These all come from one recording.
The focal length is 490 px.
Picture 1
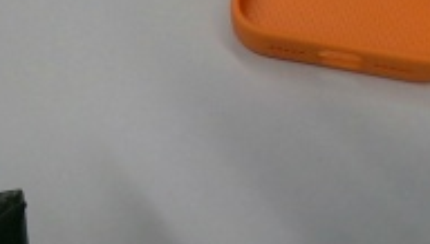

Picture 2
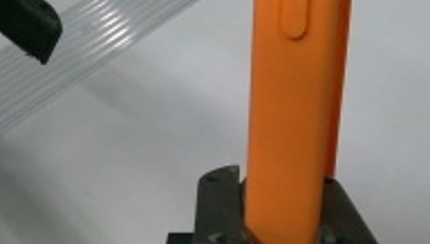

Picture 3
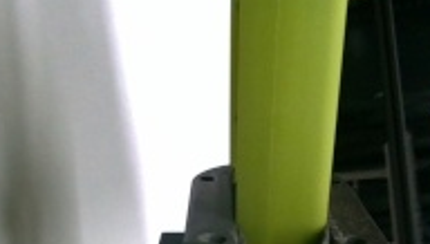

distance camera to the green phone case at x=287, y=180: 77 mm
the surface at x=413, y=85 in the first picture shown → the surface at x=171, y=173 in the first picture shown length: 78 mm
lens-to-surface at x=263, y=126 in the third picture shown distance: 76 mm
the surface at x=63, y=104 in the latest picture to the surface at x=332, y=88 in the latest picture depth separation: 83 mm
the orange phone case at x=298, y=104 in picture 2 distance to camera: 73 mm
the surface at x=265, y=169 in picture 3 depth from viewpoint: 77 mm
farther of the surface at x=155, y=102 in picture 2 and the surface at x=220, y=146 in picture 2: the surface at x=155, y=102 in picture 2
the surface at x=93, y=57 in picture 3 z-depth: 177 mm
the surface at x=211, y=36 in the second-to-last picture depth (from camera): 316 mm
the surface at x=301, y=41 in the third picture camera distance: 73 mm
